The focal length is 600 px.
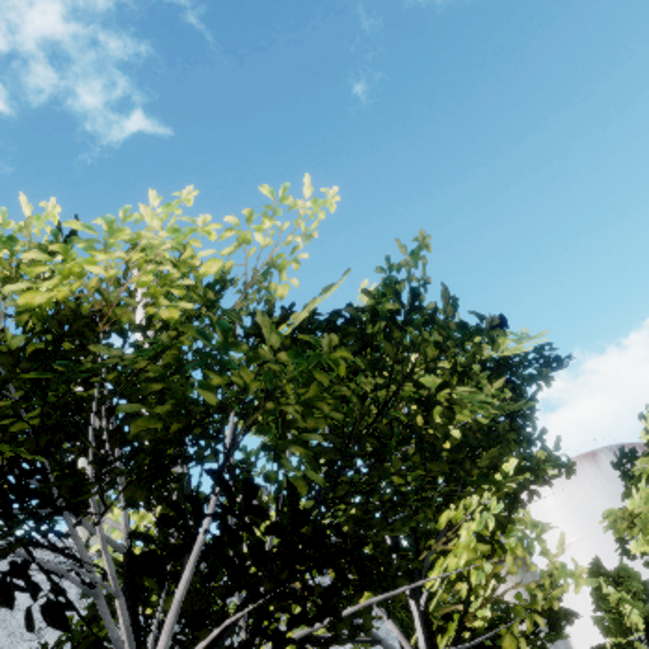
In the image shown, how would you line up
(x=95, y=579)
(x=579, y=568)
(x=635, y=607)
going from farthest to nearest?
(x=635, y=607) → (x=579, y=568) → (x=95, y=579)

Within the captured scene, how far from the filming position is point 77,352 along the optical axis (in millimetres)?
4697

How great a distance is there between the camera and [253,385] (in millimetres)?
4733

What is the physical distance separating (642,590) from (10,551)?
93.4 feet

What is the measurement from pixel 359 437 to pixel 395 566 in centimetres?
149

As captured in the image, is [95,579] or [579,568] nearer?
[95,579]

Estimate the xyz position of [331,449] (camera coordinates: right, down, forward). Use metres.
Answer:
(0.05, 1.07, 5.23)

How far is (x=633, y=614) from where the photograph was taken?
2553 centimetres

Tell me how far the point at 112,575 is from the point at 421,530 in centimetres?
799

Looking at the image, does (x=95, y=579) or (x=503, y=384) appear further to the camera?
(x=503, y=384)

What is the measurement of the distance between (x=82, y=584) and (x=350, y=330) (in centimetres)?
331

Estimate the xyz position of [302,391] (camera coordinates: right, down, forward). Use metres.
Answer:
(-0.24, 0.67, 6.17)

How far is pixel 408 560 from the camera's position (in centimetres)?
613

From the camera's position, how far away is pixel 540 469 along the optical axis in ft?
33.8

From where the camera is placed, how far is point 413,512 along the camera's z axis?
5998 millimetres

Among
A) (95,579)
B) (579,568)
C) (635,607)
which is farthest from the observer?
(635,607)

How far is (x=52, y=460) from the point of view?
220 inches

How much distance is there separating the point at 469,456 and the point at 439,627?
1623 cm

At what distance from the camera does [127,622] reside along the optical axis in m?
5.67

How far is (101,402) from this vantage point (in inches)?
202

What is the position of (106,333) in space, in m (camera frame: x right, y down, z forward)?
(-2.17, 0.08, 5.86)

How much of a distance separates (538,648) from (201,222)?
26.9m
